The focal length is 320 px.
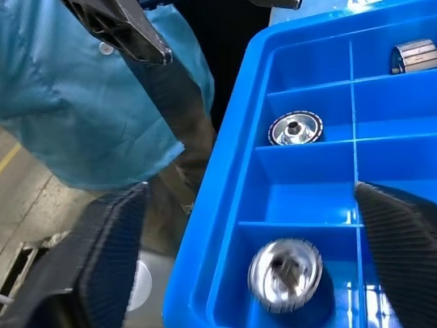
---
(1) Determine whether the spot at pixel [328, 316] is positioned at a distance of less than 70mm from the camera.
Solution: nope
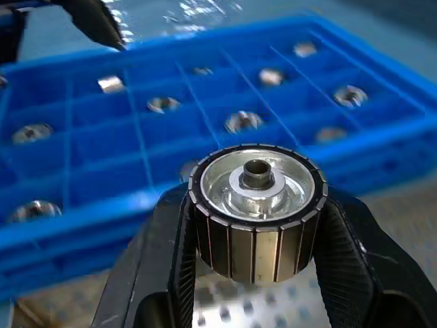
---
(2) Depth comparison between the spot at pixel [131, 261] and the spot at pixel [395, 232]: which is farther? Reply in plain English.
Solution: Probably the spot at pixel [395, 232].
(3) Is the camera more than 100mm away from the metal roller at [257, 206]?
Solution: nope
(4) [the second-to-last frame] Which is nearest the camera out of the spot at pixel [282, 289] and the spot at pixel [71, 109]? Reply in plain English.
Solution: The closer one is the spot at pixel [282, 289].
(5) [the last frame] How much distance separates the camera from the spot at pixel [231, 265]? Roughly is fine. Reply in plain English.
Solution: Maybe 80mm.
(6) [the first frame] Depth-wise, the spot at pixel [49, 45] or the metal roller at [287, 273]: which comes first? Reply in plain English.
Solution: The metal roller at [287, 273] sits closer.
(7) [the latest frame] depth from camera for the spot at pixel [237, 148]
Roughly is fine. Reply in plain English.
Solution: Looks like 97mm.
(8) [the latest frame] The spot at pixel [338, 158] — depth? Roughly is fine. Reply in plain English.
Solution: It's about 204mm away.
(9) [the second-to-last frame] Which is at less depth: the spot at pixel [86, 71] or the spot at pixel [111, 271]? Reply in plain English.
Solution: Going with the spot at pixel [111, 271].
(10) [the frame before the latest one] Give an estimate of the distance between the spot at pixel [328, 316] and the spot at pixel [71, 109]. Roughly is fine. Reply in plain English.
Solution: Approximately 452mm.
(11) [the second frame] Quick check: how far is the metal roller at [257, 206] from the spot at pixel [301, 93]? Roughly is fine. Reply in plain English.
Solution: About 240mm.
